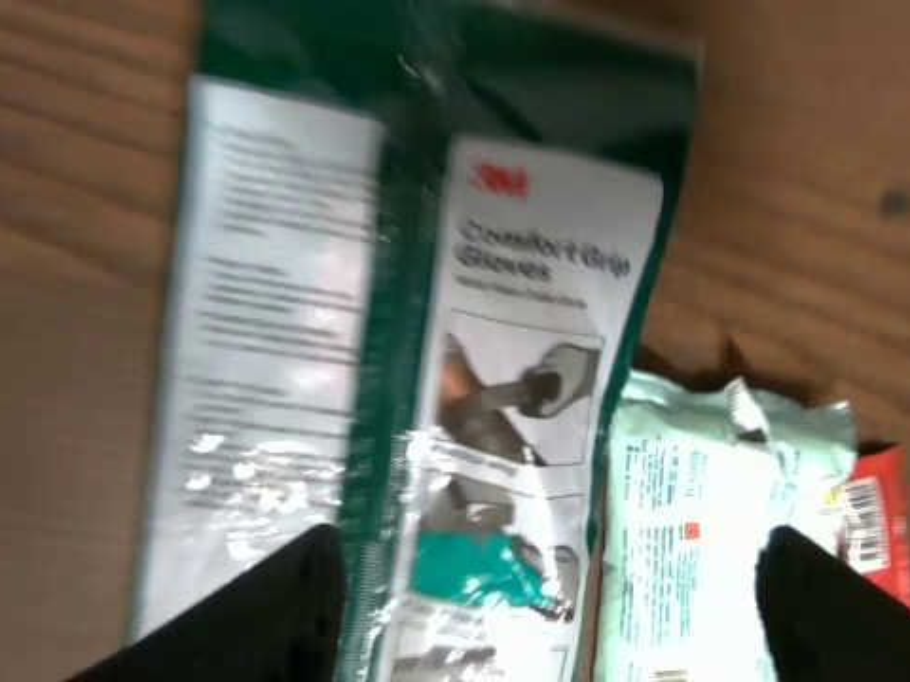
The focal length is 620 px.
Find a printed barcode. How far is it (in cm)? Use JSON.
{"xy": [865, 501], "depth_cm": 21.5}
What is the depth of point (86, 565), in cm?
18.1
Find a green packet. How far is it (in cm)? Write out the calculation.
Position in the image: (438, 141)
Opposite edges: (168, 314), (628, 362)
Apparent size = sqrt((628 - 168)**2 + (362 - 314)**2) = 462 px
True size ~ 13.1 cm
Depth = focal length * true size / apparent size = 620 * 13.1 / 462 = 17.6 cm
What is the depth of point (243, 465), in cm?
17.4
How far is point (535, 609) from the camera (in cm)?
18.3
